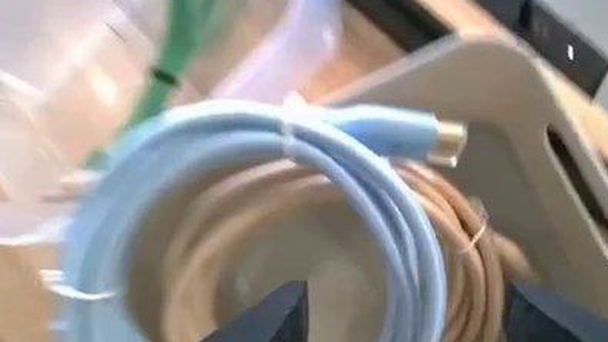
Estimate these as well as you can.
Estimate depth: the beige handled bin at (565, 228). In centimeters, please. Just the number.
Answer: 19.1
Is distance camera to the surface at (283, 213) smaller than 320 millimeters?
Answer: yes
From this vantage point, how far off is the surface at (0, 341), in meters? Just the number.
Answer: 0.299
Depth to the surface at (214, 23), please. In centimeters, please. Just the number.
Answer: 30.6
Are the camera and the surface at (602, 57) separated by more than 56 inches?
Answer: no
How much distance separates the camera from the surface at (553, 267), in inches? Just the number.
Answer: 7.9
